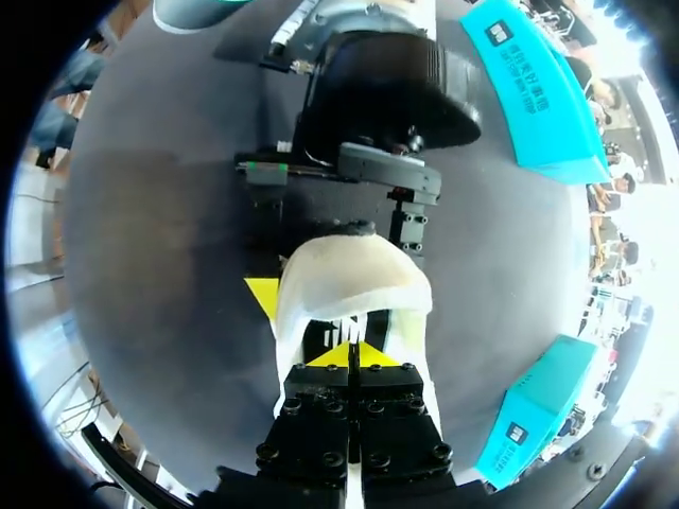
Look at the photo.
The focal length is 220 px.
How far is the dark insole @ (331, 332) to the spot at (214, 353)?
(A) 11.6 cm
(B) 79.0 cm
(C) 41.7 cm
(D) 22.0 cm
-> (A) 11.6 cm
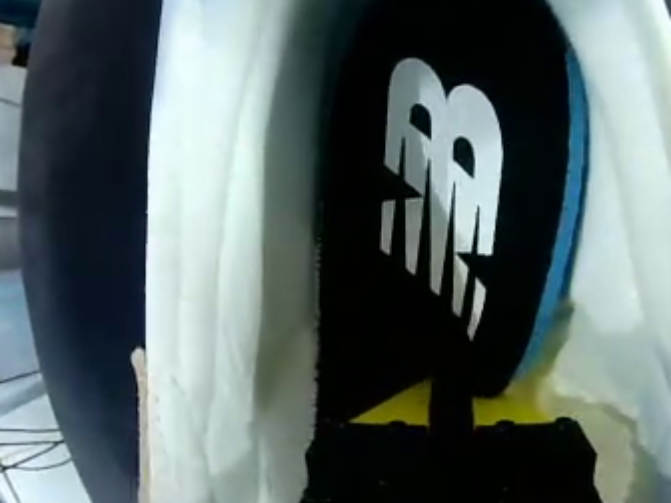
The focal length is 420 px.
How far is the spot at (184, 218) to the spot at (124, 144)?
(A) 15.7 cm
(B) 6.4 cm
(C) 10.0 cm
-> (A) 15.7 cm
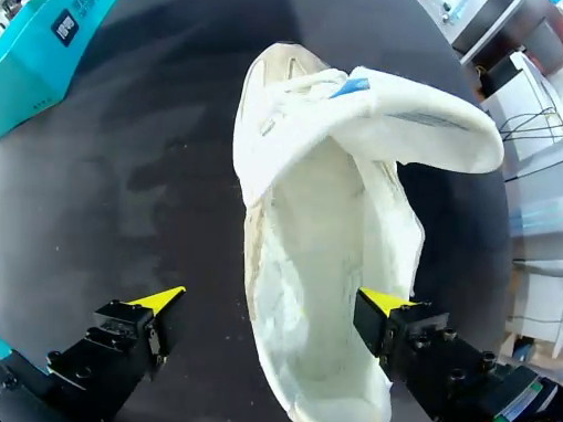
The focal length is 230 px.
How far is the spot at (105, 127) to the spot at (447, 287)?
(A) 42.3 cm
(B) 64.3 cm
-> (A) 42.3 cm
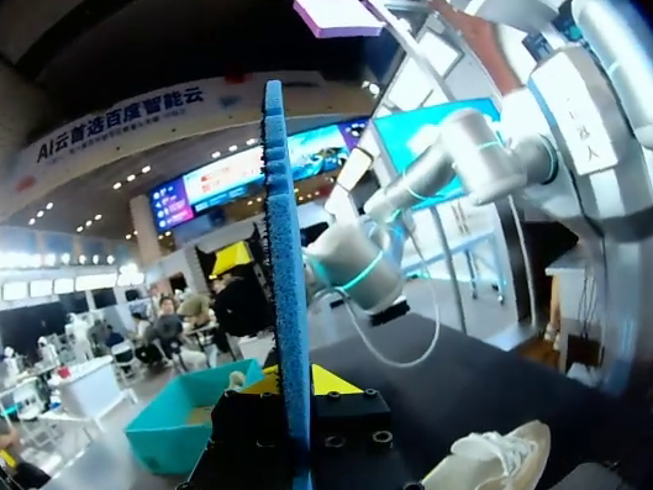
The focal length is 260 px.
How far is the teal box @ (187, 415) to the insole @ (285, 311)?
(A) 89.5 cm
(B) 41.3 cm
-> (A) 89.5 cm
